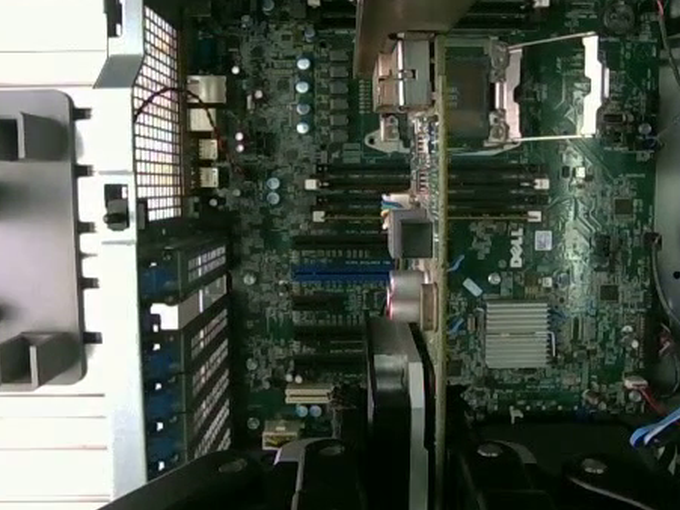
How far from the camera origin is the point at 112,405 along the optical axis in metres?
0.26

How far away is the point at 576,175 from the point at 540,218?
0.140 feet

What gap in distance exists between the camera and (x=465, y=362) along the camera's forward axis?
40.7cm

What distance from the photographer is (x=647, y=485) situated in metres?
0.09

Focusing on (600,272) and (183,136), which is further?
(600,272)

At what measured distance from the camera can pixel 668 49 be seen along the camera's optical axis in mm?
359

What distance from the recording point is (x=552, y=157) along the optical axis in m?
0.39

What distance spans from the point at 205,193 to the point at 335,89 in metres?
0.11

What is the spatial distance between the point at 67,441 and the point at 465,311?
30.7cm

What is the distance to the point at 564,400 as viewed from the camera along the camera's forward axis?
1.336 ft

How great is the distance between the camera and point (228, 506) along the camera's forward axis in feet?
0.32

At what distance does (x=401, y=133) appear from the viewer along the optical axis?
1.270 feet

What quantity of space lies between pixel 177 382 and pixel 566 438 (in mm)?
243

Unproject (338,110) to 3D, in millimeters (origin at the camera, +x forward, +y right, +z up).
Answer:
(389, -1, 95)

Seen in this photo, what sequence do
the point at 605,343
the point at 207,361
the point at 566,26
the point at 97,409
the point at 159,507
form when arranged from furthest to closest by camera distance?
the point at 97,409
the point at 605,343
the point at 566,26
the point at 207,361
the point at 159,507

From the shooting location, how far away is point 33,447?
45.3 centimetres

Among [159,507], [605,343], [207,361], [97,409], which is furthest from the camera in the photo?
[97,409]

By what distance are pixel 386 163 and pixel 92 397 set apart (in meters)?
0.27

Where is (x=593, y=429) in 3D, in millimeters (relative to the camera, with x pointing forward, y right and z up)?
(389, 168, -115)

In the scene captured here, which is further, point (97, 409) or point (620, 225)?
point (97, 409)

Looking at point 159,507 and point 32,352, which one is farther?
point 32,352

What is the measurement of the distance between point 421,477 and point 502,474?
0.03 metres

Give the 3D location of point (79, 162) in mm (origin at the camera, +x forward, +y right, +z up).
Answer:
(423, -184, 66)
